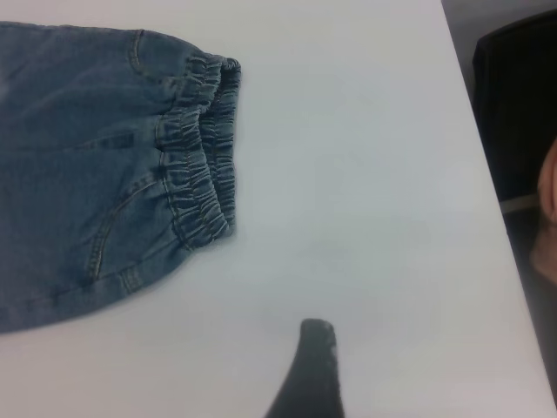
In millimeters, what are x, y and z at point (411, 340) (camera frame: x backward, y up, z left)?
(-425, -102, -110)

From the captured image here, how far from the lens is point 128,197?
0.490 m

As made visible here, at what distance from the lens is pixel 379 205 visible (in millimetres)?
488

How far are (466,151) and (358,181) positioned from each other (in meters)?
0.109

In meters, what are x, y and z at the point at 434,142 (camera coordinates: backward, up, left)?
(-0.521, 0.070, -0.157)

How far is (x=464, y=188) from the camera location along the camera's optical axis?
49.1cm

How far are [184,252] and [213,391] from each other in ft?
0.395

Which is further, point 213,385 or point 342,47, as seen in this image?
point 342,47

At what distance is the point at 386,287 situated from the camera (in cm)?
44.8

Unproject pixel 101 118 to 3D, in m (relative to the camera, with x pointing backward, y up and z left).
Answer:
(-0.547, 0.098, 0.177)

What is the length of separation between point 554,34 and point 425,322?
1.395ft

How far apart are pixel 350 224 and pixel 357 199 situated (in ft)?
0.088

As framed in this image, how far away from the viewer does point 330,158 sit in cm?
51.8

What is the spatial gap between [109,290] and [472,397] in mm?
304

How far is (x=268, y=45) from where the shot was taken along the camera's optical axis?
609mm

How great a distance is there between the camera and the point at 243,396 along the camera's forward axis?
0.412 metres

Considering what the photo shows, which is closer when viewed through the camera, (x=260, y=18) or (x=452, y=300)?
(x=452, y=300)

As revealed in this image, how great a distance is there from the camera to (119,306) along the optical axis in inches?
17.97

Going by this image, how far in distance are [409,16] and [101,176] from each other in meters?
0.392

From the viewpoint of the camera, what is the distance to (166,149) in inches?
20.38
